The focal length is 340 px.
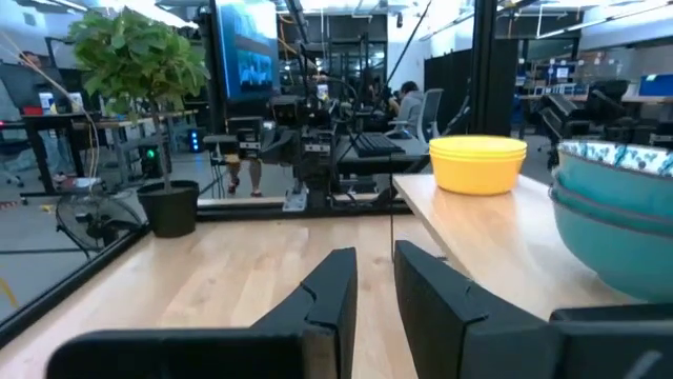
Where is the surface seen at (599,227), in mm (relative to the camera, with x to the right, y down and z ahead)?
(144, 19, 186)

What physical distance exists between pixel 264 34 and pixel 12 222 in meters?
3.399

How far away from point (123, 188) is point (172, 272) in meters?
4.314

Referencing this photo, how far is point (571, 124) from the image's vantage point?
80.4 centimetres

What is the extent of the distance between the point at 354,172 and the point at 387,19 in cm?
459.3

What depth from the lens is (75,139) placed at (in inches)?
150.11

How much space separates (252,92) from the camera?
1.327m

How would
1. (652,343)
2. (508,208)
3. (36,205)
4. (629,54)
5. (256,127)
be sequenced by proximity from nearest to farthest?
(652,343) < (508,208) < (256,127) < (36,205) < (629,54)

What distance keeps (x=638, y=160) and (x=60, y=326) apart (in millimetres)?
623

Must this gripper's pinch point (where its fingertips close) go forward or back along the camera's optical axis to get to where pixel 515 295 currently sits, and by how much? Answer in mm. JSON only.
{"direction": "forward", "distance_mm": 101}

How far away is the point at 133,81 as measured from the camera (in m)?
0.591

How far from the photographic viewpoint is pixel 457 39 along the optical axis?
4.765 metres

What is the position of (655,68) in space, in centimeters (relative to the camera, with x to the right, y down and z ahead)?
(382.1, -149.8, 407.1)

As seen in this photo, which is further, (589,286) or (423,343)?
(589,286)

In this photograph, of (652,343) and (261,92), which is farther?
(261,92)

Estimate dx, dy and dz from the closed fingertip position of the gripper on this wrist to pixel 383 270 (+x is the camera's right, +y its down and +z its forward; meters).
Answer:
(0.061, 0.105, 0.442)

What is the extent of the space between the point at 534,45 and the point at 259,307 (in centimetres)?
563.1

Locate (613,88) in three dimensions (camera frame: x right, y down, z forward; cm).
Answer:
(62.0, -23.5, 76.0)

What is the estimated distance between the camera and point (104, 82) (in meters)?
0.588

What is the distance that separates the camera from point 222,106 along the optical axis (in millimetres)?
1132

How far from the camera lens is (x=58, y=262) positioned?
238.5 centimetres

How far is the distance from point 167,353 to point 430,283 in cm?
5.4

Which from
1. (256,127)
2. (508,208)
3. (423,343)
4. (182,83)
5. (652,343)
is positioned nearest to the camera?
(652,343)

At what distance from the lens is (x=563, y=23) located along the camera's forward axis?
4593mm

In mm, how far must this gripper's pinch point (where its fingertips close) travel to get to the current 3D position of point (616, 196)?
152

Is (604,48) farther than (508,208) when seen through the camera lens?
Yes

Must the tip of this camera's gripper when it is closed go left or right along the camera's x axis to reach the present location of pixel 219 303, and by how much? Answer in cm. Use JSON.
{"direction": "left", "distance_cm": 17.6}
